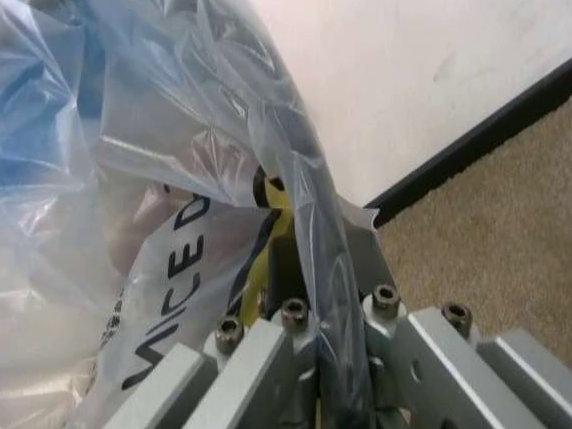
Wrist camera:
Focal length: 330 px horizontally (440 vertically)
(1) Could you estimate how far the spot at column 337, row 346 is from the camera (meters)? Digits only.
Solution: 0.088
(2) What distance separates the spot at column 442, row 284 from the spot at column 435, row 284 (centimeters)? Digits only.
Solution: 0.9
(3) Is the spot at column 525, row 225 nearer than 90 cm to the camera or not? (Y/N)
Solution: Y
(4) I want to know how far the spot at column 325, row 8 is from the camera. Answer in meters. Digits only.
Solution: 0.360
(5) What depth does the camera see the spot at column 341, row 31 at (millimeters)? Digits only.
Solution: 378
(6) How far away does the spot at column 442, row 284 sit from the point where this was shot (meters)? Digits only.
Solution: 0.476
